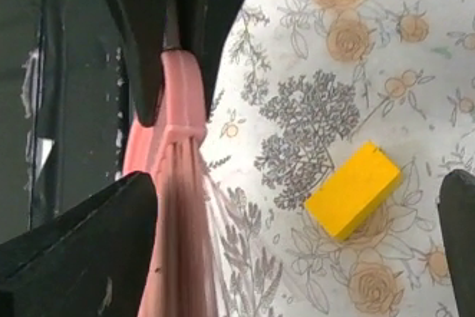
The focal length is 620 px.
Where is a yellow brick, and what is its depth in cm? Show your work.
Location: (363, 181)
Endpoints: (322, 223), (388, 157)
Size in pixels = sqrt((388 - 322)^2 + (223 - 157)^2) = 93 px
Physical size: about 4.9 cm
Distance = focal length * physical size / size in pixels = 620 * 4.9 / 93 = 32.7 cm
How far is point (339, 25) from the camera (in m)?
0.388
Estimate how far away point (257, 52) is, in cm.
39.5
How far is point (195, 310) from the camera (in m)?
0.161
